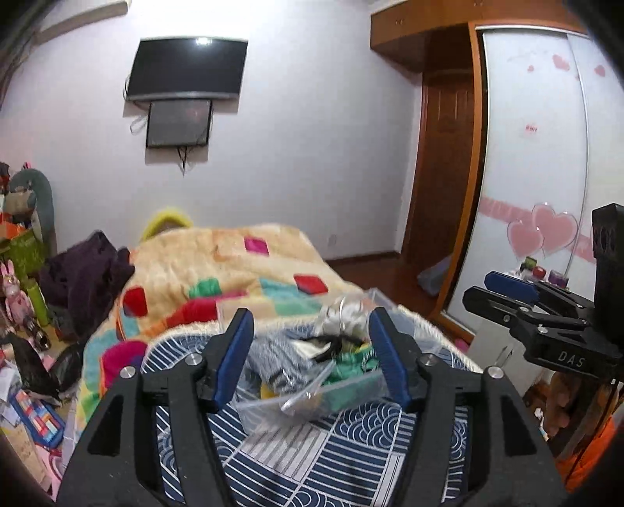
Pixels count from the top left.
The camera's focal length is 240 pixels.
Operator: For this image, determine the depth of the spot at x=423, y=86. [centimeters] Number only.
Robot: 177.7
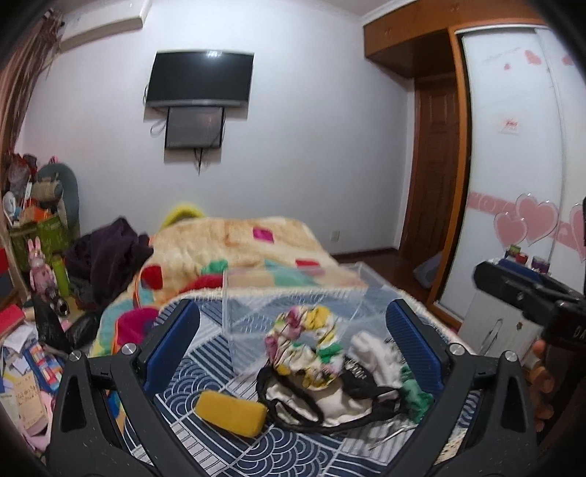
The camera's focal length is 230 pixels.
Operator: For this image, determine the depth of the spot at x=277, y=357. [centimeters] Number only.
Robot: 19.1
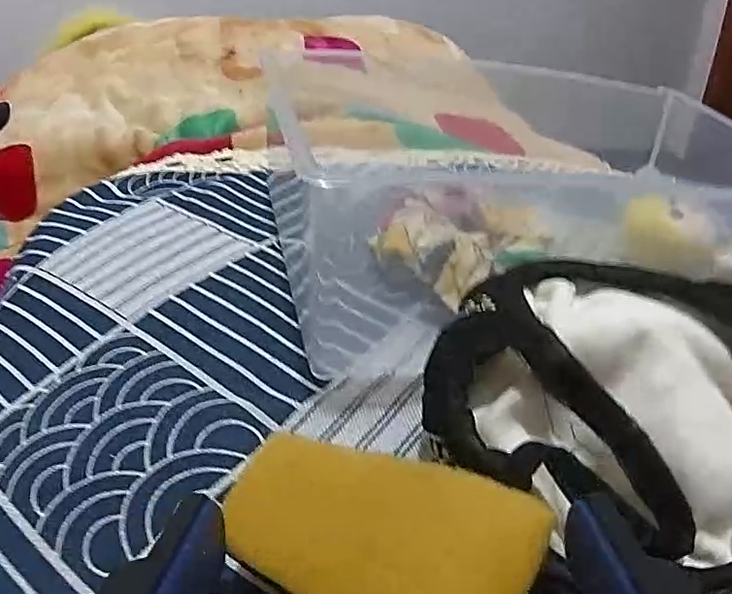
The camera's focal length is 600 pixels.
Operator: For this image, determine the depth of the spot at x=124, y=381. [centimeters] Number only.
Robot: 17.7
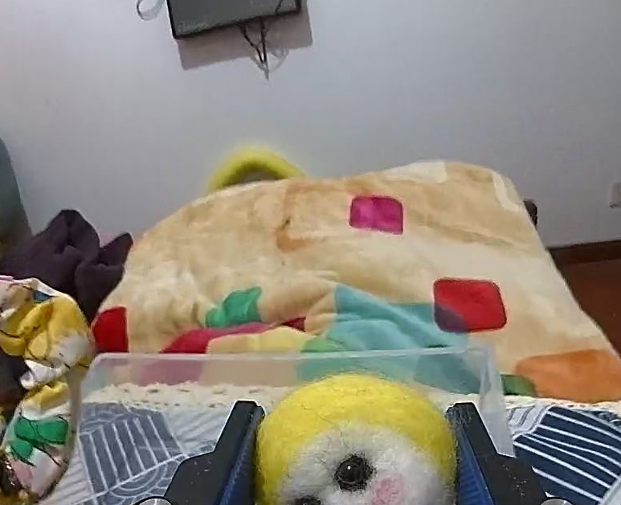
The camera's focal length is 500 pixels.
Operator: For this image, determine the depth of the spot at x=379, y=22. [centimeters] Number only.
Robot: 136.7
